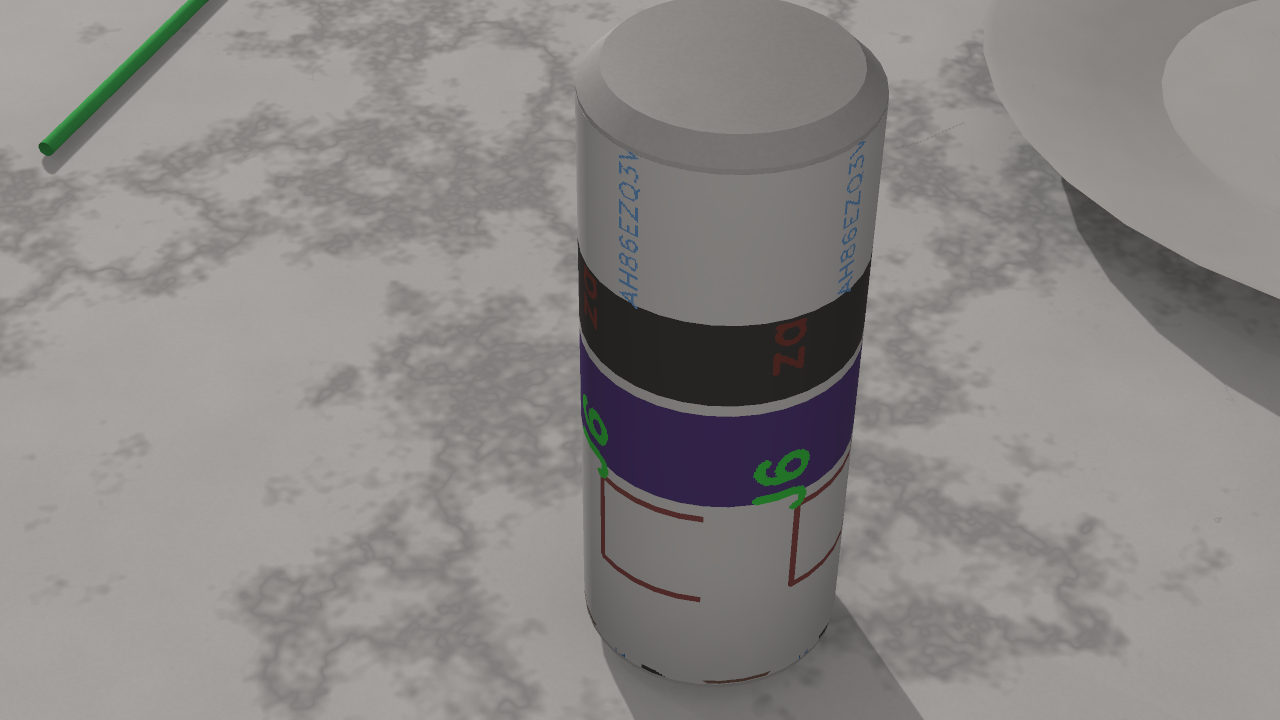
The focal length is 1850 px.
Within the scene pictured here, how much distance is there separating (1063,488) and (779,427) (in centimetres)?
12.0

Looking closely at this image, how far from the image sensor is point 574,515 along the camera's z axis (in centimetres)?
41.8

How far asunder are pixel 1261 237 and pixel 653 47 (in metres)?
0.233

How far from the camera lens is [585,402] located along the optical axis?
351mm

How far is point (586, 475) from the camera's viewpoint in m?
0.363

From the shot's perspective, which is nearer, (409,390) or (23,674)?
(23,674)

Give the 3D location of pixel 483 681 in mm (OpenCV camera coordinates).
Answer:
(-32, 66, 381)

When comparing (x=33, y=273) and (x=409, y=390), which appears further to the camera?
(x=33, y=273)

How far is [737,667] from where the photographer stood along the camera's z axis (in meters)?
0.371

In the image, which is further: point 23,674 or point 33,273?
point 33,273

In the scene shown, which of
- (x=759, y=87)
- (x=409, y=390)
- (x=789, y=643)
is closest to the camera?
(x=759, y=87)

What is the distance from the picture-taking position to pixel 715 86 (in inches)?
12.00

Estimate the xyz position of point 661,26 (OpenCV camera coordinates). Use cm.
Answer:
(0.4, -5.8, 32.0)

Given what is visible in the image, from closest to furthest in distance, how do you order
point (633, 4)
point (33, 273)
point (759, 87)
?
point (759, 87) < point (33, 273) < point (633, 4)

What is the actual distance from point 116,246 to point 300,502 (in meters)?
0.115

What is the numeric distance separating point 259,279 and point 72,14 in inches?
6.26

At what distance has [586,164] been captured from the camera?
312 mm

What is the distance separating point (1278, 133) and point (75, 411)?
33.9 centimetres

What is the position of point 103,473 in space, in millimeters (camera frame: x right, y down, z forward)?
(-124, 26, 427)

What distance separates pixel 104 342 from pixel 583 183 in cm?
19.4

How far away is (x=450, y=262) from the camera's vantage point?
489mm

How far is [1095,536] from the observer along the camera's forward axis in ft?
1.357

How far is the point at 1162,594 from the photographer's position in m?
0.400
